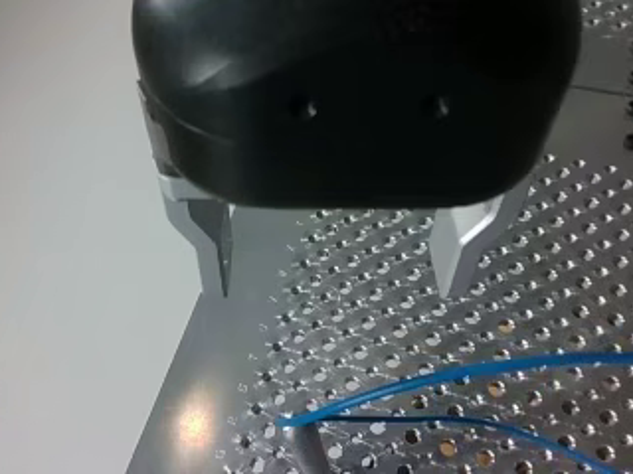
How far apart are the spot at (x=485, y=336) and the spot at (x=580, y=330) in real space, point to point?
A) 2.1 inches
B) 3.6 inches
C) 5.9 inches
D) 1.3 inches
A) 2.1 inches
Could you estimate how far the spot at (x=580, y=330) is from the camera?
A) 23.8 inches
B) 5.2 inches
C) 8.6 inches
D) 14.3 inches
D) 14.3 inches
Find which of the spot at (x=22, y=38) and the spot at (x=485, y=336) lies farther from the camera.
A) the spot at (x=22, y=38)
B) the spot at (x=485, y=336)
A) the spot at (x=22, y=38)
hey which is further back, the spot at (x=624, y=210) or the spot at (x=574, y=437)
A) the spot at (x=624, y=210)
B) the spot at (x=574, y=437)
A) the spot at (x=624, y=210)
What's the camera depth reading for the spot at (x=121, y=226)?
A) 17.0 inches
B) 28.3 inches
A) 17.0 inches
